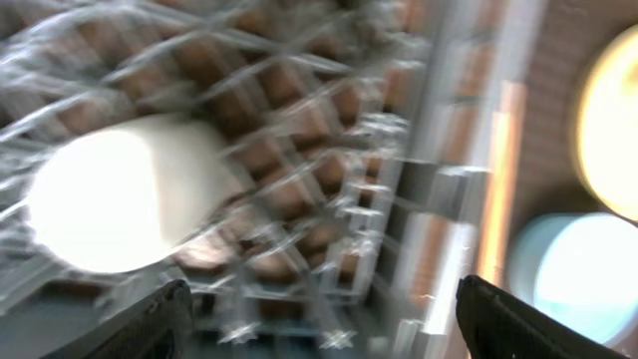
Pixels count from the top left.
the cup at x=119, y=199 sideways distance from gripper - Left by 7.8 cm
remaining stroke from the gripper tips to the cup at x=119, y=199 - 3.8 cm
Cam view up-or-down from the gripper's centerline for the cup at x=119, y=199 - Up
